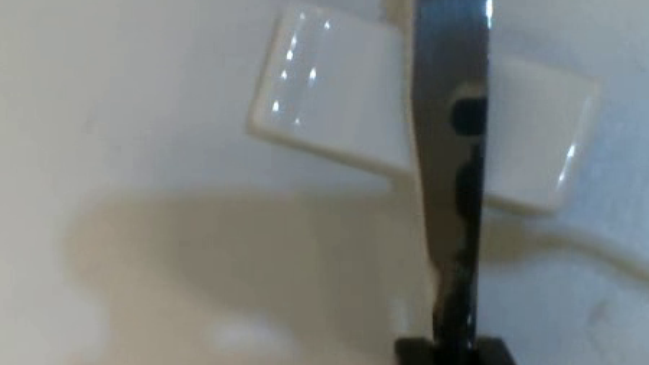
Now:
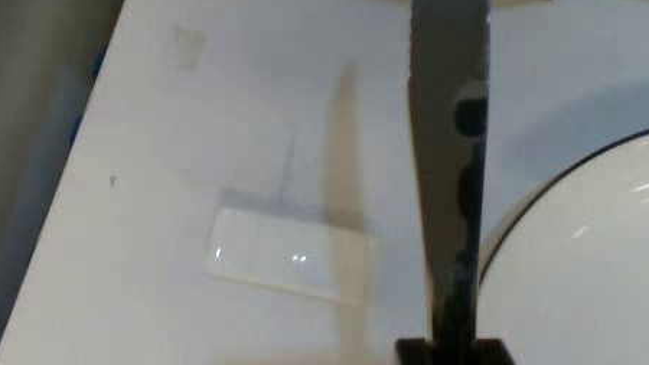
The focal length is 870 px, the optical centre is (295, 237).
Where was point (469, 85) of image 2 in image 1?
moved
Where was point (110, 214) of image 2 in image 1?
[66, 0]
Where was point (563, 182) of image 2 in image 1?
out of view
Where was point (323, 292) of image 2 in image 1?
hidden
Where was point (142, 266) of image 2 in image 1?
[121, 103]
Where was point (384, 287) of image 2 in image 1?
[583, 183]
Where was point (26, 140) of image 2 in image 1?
out of view
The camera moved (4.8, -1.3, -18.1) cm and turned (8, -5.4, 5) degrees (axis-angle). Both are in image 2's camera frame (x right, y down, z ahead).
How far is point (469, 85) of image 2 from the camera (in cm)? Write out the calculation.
Match in image 1: it moved, so can't triangulate
Depth by eye: about 15.1 cm
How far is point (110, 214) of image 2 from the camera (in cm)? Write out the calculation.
Match in image 1: (66, 0)
Lens distortion: small
Without the rotation = (66, 0) rotated by (-8, 5.4, -5) degrees = (143, 146)
Disparity in y = 146 - 214 = -68 px
Pixels from centre = 146 - 237 = -91 px
Depth = (focal length * move down - pixels from centre * move ahead) / disparity = (870 * (-1.3) - (-91) * (-18.1)) / (-68) = (-1131 - 1647.1) / (-68) = -2778.1 / (-68) = 40.9 cm
